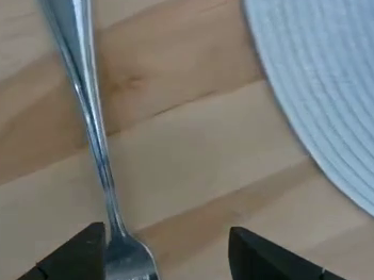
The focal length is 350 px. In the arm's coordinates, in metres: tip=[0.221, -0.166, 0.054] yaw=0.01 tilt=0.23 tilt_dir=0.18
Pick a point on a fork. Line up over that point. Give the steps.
Fork: at (101, 167)
Where the gripper would land: (138, 189)
Gap right in the image ≈ -0.016 m
Gap up in the image ≈ 0.011 m
Image right, in the arm's axes = (cos(yaw), sin(yaw)) = (cos(0.01), sin(0.01)) = (1.000, 0.010)
Image up, in the arm's axes = (-sin(yaw), cos(yaw)) = (-0.010, 1.000)
Move = gap right × image right + gap up × image up = -0.016 × (1.000, 0.010) + 0.011 × (-0.010, 1.000) = (-0.016, 0.011) m
New position = tip + move = (0.221, -0.166) + (-0.016, 0.011) = (0.205, -0.155) m
Distance to move = √((-0.016)² + 0.011²) = 0.019 m
Lined up to begin with (within 0.02 m)? 0.019 < 0.02, so yes
